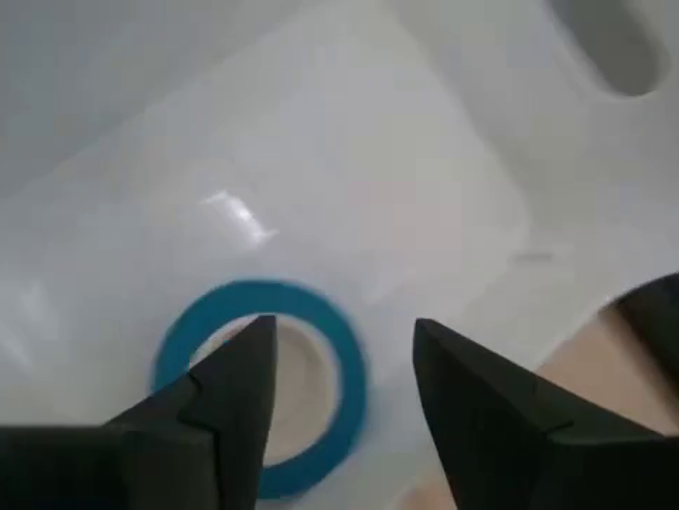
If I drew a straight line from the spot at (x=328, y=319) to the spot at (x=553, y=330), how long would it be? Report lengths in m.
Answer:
0.061 m
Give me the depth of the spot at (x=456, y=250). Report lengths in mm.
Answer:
174 mm
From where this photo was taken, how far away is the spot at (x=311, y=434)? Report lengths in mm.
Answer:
128 mm
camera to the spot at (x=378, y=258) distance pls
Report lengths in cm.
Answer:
16.6 cm
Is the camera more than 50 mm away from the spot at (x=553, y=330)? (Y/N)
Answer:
Y
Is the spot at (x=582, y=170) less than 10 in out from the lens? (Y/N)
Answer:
Y
